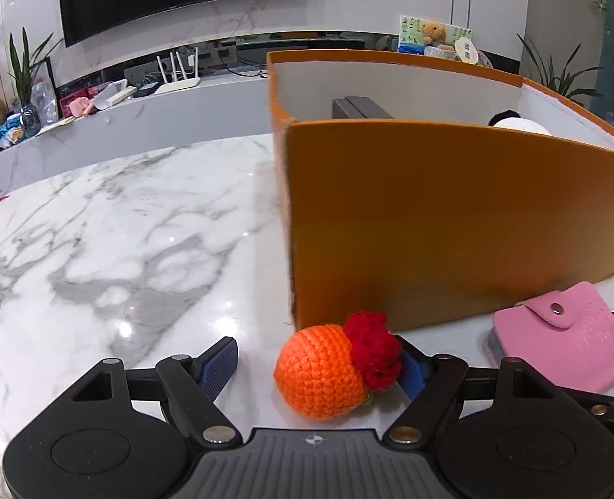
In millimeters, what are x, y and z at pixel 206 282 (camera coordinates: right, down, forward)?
(-66, 21, 199)

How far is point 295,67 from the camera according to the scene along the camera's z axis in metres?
0.25

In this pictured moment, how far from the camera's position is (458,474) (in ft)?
0.14

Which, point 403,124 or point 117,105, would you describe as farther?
point 117,105

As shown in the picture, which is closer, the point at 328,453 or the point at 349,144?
the point at 328,453

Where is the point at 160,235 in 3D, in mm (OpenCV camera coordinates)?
(-119, -13, 239)

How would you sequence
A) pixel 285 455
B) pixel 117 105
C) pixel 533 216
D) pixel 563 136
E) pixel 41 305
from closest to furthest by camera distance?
pixel 285 455, pixel 533 216, pixel 41 305, pixel 563 136, pixel 117 105

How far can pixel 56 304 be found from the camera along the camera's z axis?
0.18 meters

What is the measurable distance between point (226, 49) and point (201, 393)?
1.55 metres

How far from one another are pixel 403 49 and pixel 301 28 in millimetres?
499

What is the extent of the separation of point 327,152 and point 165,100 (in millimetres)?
1359

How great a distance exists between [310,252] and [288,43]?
1.55m

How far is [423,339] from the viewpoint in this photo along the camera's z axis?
163mm

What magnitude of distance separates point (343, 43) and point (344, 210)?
157.3cm

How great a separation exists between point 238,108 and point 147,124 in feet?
1.38

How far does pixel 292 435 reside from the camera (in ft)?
0.19

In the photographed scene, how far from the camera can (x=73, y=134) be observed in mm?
1149

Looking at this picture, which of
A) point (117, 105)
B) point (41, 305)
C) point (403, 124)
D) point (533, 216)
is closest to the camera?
point (403, 124)

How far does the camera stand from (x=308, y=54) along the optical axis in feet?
0.81

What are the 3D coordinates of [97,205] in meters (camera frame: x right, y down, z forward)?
(-0.226, -0.050, 0.285)

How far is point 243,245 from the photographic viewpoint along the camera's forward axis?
22.6cm

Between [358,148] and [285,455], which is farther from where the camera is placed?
[358,148]

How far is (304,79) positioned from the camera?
10.27 inches
